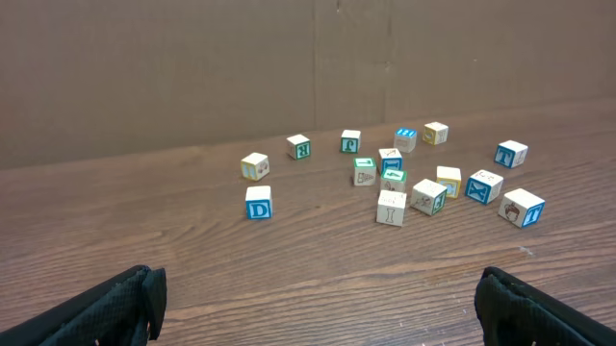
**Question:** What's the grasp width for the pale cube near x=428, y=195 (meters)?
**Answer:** about 0.043m

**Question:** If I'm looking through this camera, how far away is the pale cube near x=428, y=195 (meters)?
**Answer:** about 0.375m

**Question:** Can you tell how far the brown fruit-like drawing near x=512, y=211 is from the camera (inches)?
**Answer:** about 14.3in

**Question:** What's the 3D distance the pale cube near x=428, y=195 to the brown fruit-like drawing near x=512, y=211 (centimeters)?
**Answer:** about 9.7cm

